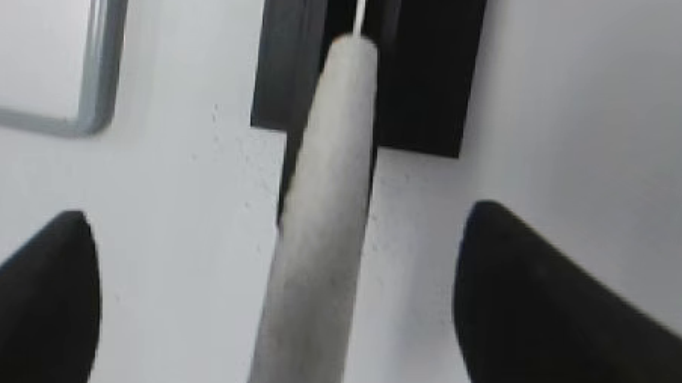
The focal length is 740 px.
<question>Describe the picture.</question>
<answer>A long pale grey tapered object extends over a white surface toward a black piece, with two blurred dark gripper fingers at the sides.</answer>
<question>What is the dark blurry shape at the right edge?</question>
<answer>It looks like one of the gripper's fingers.</answer>
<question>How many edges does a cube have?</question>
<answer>Twelve edges</answer>
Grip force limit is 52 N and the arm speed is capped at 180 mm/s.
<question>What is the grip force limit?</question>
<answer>52 N</answer>
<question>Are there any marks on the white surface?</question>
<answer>Yes, it has small dark specks scattered on it.</answer>
